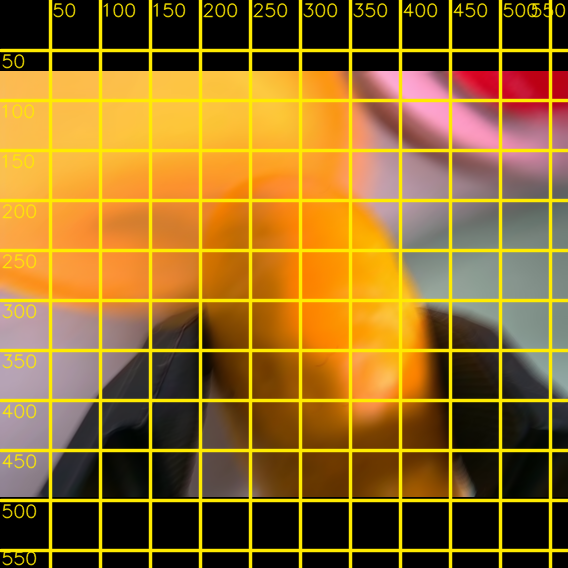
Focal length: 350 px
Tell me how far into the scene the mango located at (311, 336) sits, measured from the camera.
69 millimetres
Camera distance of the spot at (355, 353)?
68 millimetres
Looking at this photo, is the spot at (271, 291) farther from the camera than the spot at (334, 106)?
no
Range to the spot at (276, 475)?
70 millimetres
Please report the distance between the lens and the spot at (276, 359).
70 millimetres
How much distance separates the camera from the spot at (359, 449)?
65 millimetres
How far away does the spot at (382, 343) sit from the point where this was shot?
71 millimetres
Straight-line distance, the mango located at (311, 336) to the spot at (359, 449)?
23 millimetres
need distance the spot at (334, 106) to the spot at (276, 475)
186 millimetres
